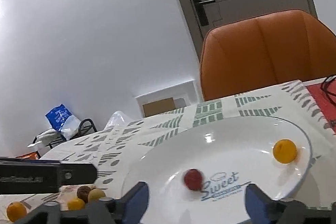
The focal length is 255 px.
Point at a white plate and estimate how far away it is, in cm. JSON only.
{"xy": [222, 134], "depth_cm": 34.5}
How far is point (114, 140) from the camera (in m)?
0.540
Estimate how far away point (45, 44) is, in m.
1.803
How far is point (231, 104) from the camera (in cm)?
51.9
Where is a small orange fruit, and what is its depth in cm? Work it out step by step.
Position in the image: (284, 151)
Endpoints: (285, 139), (285, 164)
Size in the image = 164 - 139 = 25 px
Actual size ≈ 2.6 cm
Distance = focal length * actual size / size in the image = 255 * 2.6 / 25 = 26.5 cm
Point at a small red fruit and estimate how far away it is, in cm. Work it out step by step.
Position in the image: (193, 178)
Endpoints: (193, 168), (193, 191)
Size in the image = 191 - 168 = 23 px
Actual size ≈ 2.6 cm
Distance = focal length * actual size / size in the image = 255 * 2.6 / 23 = 28.8 cm
